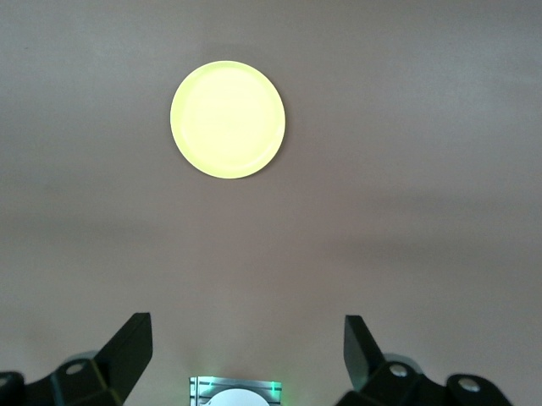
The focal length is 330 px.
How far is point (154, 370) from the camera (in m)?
0.681
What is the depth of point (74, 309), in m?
0.645
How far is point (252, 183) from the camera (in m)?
0.569
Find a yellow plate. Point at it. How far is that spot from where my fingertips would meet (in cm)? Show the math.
Where the fingertips would meet: at (251, 323), depth: about 16.4 cm
Yellow plate: at (229, 120), depth: about 53.9 cm
Forward = object depth - fingertip depth = 53.9 - 16.4 = 37.5 cm
Right of the fingertips: about -6.2 cm
Down from the fingertips: about -19.8 cm
Straight-line distance = sqrt(forward^2 + right^2 + down^2) = sqrt(37.5^2 + (-6.2)^2 + (-19.8)^2) = 42.9 cm
